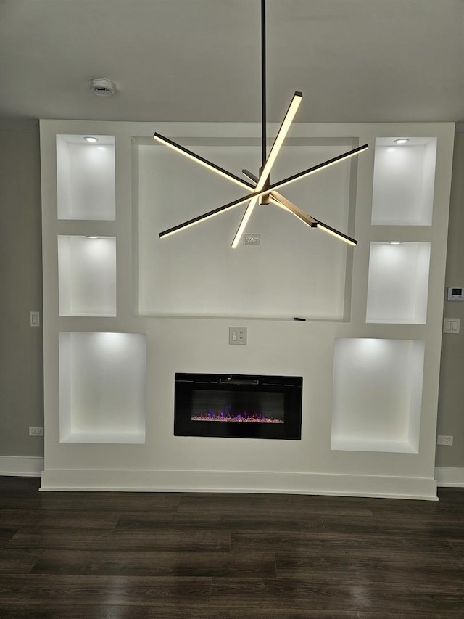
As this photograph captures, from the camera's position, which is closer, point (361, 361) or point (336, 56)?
point (336, 56)

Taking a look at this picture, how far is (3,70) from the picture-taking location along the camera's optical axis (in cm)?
239

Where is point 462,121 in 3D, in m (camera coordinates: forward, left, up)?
(3.16, -1.68, 1.37)

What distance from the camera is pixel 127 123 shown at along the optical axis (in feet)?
10.5

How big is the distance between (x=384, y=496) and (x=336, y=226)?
2143 millimetres

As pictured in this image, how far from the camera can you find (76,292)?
142 inches

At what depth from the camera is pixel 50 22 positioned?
192cm

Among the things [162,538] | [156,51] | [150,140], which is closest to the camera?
[156,51]

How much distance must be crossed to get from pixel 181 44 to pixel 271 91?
68 cm

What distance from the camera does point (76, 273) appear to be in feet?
11.7

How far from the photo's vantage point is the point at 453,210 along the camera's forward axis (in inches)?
132

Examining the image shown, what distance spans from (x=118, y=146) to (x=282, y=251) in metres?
1.48

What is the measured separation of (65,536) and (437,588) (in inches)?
87.4

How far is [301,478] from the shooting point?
11.0 feet

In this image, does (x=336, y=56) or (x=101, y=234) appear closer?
(x=336, y=56)

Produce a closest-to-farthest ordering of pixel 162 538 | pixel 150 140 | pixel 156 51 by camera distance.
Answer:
1. pixel 156 51
2. pixel 162 538
3. pixel 150 140

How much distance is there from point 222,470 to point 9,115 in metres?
3.08

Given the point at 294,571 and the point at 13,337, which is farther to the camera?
the point at 13,337

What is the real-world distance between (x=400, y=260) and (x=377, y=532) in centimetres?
201

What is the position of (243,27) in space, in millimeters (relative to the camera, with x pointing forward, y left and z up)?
(1921, -50, 1250)

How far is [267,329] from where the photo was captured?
3338 millimetres

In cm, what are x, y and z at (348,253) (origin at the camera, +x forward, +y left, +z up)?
(339, -91, 44)

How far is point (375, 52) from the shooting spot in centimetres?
212
